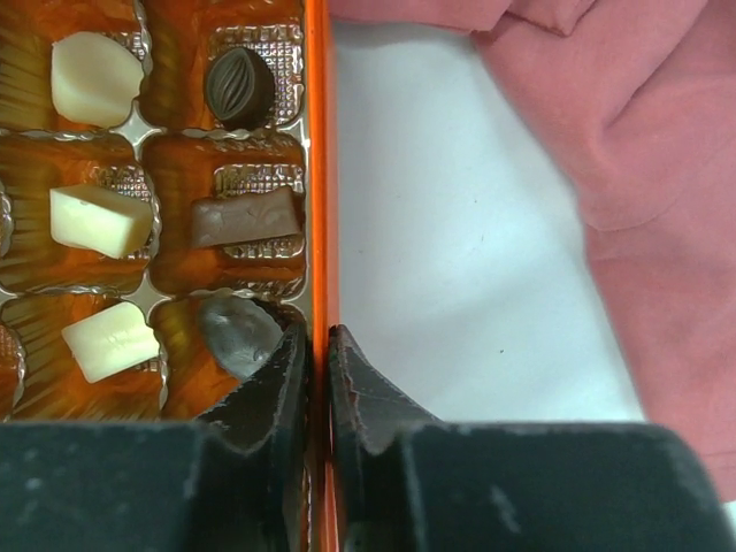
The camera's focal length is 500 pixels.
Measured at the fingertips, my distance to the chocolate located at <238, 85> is 8 centimetres.
